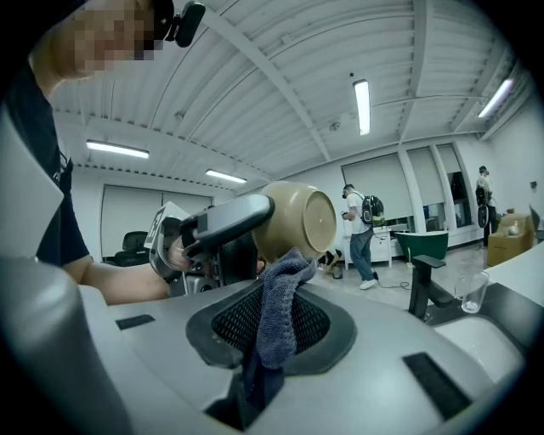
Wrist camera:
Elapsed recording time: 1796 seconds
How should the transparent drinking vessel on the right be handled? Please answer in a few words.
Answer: Grip gently and keep upright
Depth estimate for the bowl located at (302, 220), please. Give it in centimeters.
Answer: ~12 cm
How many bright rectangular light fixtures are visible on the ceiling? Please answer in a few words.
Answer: Four light fixtures
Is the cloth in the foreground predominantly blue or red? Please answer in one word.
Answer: Blue
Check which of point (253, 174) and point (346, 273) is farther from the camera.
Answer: Point (253, 174)
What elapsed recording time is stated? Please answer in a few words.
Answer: 1796 seconds
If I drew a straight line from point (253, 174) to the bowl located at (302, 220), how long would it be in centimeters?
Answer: ~365 cm
